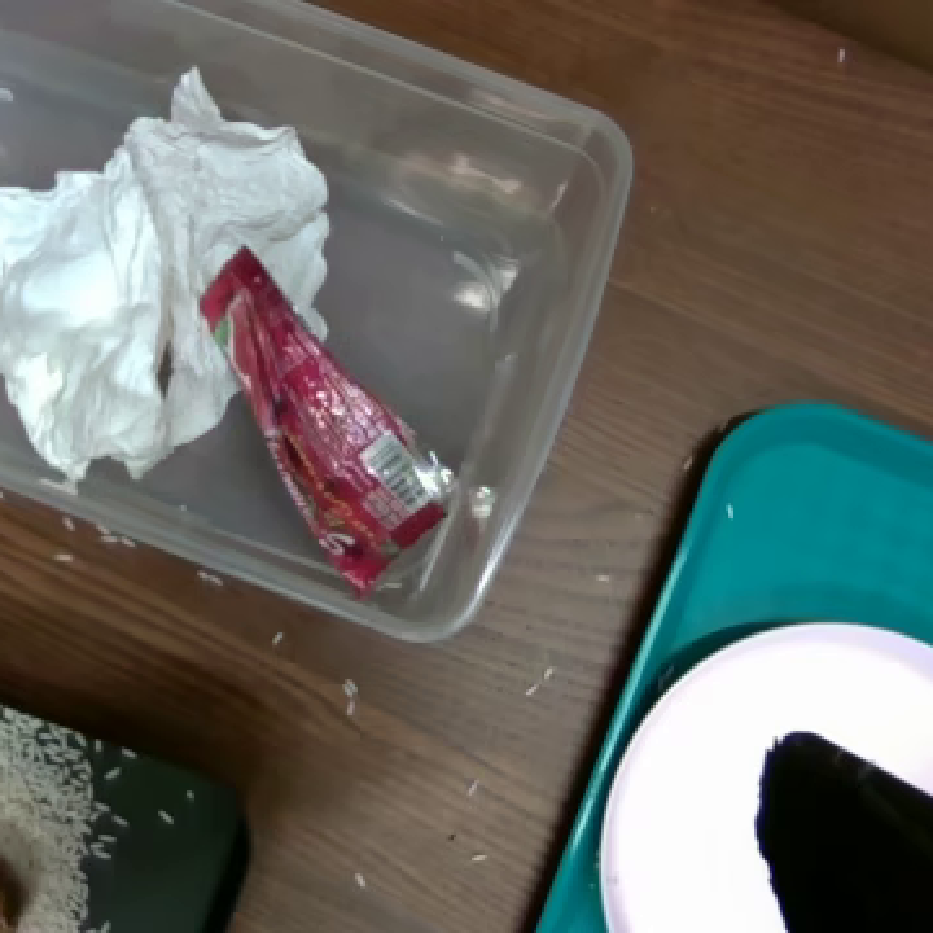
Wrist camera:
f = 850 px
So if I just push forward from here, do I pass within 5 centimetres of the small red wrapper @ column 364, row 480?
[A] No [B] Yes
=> A
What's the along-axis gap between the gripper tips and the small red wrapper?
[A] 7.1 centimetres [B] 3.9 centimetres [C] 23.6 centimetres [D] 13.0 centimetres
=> C
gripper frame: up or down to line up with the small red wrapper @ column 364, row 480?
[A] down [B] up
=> A
